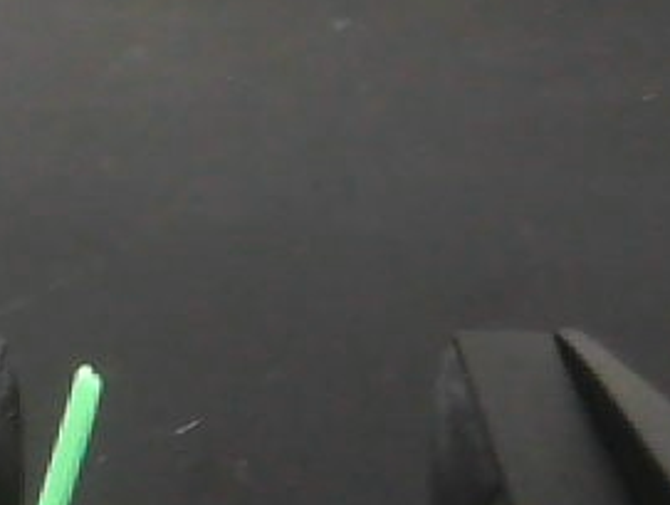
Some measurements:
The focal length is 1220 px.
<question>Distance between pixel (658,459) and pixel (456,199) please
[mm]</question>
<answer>Roughly 243 mm in a straight line.</answer>
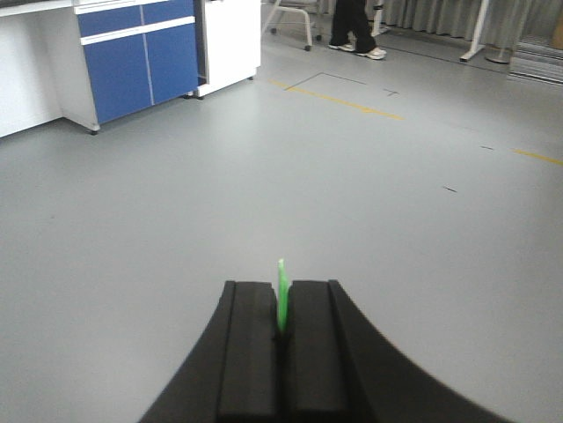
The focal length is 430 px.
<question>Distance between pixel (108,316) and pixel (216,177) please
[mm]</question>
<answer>Roughly 909 mm in a straight line.</answer>
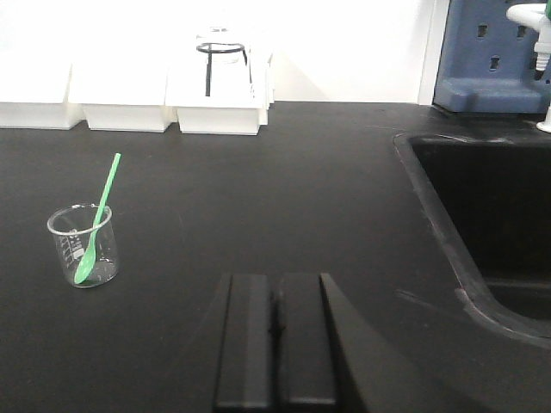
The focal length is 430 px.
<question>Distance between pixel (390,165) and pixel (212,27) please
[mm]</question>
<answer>Roughly 359 mm in a straight line.</answer>
